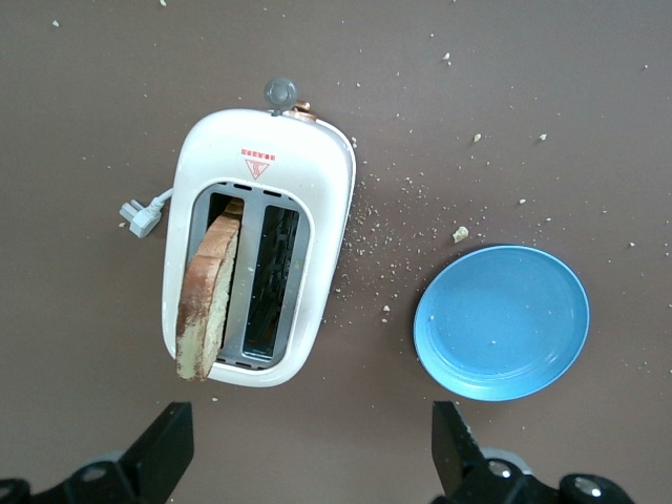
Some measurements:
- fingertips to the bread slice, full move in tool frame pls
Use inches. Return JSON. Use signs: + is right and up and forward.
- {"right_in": -2.7, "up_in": 1.5, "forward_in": 3.3}
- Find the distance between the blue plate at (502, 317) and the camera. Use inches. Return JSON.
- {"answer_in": 18.8}
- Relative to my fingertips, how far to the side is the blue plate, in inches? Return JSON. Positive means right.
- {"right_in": 7.9}
